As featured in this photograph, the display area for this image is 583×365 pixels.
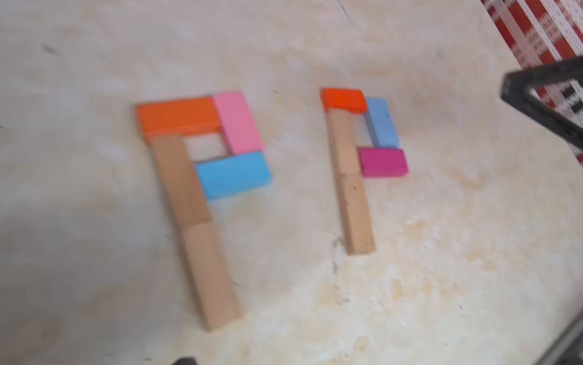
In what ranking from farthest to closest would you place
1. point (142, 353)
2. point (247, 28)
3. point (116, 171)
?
point (247, 28), point (116, 171), point (142, 353)

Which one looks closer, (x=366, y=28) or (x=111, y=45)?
(x=111, y=45)

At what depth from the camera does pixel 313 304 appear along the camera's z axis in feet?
1.044

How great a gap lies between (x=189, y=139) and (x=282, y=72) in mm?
129

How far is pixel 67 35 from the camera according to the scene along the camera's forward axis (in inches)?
14.09

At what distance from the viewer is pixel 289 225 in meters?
0.342

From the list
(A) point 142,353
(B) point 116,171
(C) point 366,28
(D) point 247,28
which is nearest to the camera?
(A) point 142,353

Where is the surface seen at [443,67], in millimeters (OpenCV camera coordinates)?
(231, -164, 512)

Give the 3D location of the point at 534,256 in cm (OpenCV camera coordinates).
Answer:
(31.2, 9.1, 41.3)

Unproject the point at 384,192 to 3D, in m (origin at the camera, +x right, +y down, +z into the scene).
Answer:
(0.104, 0.010, 0.388)

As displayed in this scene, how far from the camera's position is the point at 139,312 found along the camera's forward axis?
28.6 centimetres

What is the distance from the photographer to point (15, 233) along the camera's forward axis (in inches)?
11.36

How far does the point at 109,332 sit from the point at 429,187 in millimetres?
322

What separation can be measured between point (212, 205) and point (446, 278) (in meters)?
0.244

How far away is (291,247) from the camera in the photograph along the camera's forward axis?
1.097 feet

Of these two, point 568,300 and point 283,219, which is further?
point 568,300

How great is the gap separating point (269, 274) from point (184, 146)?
0.403 ft

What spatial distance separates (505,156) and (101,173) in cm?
47.7

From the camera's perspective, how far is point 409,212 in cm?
38.7

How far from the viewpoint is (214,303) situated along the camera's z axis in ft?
0.940

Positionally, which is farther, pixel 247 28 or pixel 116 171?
pixel 247 28

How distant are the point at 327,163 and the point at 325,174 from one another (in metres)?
0.013

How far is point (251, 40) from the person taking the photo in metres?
0.418
